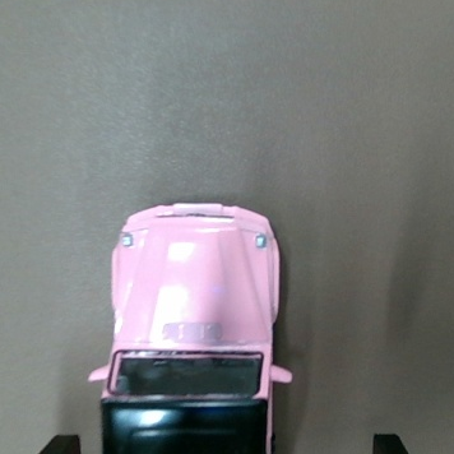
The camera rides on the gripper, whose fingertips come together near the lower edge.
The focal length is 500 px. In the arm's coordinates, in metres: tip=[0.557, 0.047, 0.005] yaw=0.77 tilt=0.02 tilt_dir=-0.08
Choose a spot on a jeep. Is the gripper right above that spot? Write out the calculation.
Jeep: pixel (191, 379)
Going straight down, the gripper lands at: (228, 443)
Error right in the picture ≈ -0.008 m
Error up in the picture ≈ 0.032 m
Picture right, in the arm's axes = (cos(yaw), sin(yaw)) = (cos(0.77), sin(0.77)) = (0.718, 0.696)
Picture up, in the arm's axes = (-sin(yaw), cos(yaw)) = (-0.696, 0.718)
Move = error right × picture right + error up × picture up = -0.008 × (0.718, 0.696) + 0.032 × (-0.696, 0.718) = (-0.028, 0.017) m
Target = tip + move = (0.557, 0.047) + (-0.028, 0.017) = (0.529, 0.064) m
Length of the move = √((-0.028)² + 0.017²) = 0.033 m
Lined up (within 0.02 m)? 0.033 ≥ 0.02, so no
